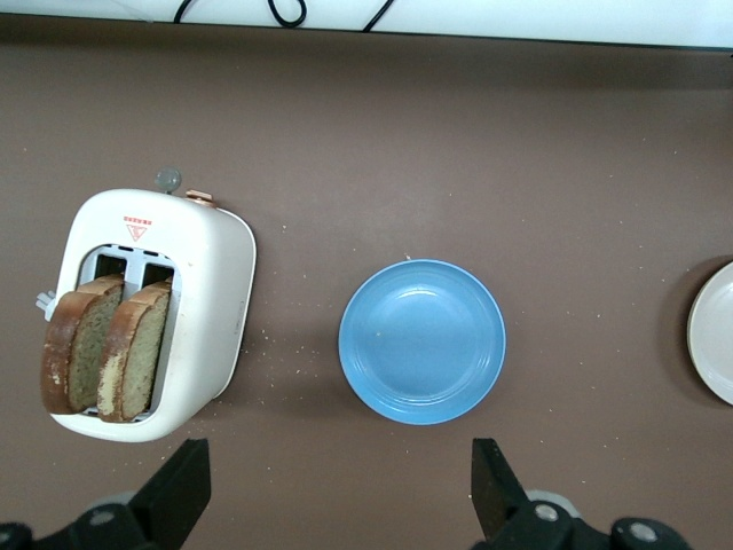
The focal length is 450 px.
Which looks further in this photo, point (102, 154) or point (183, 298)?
point (102, 154)

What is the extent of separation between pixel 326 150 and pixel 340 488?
42.0cm

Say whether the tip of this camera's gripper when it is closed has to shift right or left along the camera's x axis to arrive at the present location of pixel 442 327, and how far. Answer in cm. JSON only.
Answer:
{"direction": "right", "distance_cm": 9.9}

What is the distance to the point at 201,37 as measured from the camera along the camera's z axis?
0.527 m

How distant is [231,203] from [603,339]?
0.493 m

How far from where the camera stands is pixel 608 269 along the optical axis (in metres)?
0.557

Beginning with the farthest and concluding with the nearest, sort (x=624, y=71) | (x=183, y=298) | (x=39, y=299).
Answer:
(x=624, y=71) → (x=39, y=299) → (x=183, y=298)

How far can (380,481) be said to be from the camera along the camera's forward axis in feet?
1.829

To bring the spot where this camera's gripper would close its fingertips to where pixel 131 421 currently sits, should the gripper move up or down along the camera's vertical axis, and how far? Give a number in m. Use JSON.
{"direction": "down", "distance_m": 0.052}

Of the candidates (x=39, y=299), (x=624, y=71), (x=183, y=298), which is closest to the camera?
(x=183, y=298)

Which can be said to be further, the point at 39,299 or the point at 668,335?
the point at 668,335

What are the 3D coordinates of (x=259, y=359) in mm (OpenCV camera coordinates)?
(-136, 97, 545)

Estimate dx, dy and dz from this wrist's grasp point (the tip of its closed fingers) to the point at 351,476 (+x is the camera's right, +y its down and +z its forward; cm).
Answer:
(-1.4, 18.4, 39.2)

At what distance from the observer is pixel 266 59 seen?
53.1 cm

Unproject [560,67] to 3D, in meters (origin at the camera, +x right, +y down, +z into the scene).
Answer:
(0.235, -0.264, 0.545)

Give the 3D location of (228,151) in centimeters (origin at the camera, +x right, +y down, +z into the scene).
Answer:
(-17.1, -15.4, 53.3)

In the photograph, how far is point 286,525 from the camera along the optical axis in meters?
0.556

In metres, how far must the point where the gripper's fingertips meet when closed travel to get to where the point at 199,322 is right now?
0.263

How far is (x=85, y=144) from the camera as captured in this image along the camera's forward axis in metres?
0.526

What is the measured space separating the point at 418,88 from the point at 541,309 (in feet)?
1.026

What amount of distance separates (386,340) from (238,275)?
0.192m

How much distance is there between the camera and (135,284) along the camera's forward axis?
382mm

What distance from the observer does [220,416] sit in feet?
1.792

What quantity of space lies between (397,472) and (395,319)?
0.643 feet

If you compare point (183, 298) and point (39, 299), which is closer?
point (183, 298)

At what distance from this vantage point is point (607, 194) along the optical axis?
1.815 ft

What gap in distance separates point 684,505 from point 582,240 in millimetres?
373
